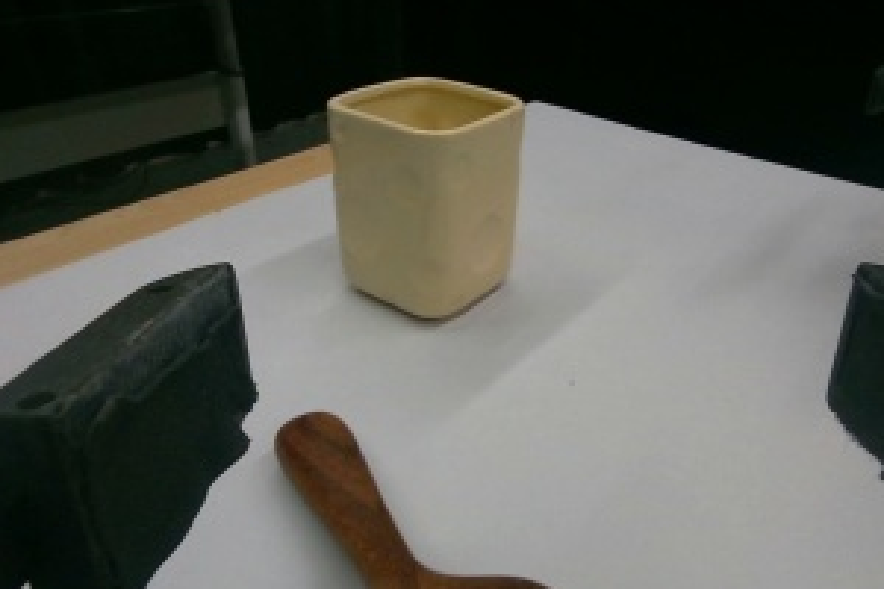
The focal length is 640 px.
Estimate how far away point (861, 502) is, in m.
0.266
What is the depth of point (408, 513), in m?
0.248
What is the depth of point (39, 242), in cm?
43.5
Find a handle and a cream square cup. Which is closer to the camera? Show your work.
Handle: pixel (322, 463), depth ≈ 23.6 cm
Cream square cup: pixel (422, 181), depth ≈ 30.4 cm
Comparison: 23.6 < 30.4
Closer: handle
